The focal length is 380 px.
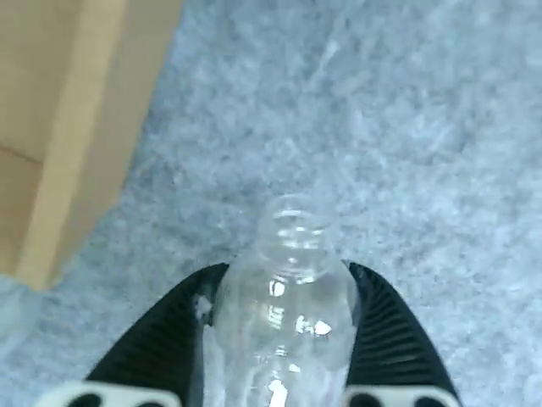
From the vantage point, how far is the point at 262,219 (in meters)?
0.114

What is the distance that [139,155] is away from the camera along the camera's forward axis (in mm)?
109

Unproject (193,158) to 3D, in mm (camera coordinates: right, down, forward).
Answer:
(-25, -13, 108)

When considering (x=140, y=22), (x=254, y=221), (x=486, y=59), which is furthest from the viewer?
(x=254, y=221)

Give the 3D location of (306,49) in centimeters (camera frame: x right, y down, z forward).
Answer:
(0.6, -3.7, 9.2)

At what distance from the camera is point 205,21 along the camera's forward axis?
9.1cm

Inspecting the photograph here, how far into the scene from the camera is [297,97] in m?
0.098

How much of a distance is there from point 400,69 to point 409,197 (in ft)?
0.117

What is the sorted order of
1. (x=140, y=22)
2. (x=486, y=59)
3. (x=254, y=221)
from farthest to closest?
(x=254, y=221) → (x=486, y=59) → (x=140, y=22)

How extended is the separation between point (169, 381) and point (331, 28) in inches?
3.40

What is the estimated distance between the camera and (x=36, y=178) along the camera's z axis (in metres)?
0.104

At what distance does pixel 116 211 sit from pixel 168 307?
0.127 ft

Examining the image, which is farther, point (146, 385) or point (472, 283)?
point (472, 283)

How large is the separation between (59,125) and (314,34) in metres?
0.059

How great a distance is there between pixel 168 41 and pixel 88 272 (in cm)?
8.3

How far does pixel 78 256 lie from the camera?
0.128 m

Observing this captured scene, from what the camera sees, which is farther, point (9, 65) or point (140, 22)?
point (9, 65)

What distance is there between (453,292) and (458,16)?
82 mm

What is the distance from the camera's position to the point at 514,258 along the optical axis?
0.117 m

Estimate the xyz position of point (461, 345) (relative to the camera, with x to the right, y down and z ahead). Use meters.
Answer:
(0.064, 0.050, 0.136)

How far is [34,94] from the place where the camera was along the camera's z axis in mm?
100

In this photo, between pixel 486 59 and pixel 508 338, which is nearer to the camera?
pixel 486 59

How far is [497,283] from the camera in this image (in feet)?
0.400
